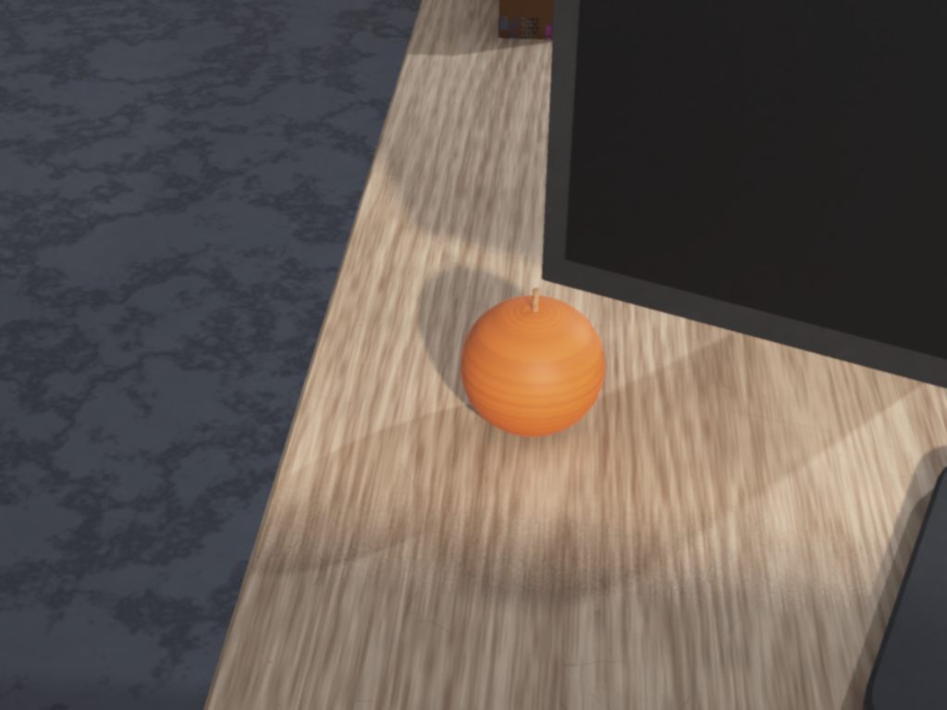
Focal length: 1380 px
Q: Along the viewing direction, how far away is the point at (367,136)?
A: roughly 248.8cm
Q: The point at (889,100) or the point at (513,179): which one is farther away from the camera?
A: the point at (513,179)
Q: Is the point at (43,629) more remote from the camera than the point at (5,314)? True or false?
A: false
Q: For the log: distance between the point at (43,629) and the point at (5,314)?
A: roughly 64.9cm
Q: Tell me the distance from the viewpoint to the point at (517,381).
A: roughly 54.3cm
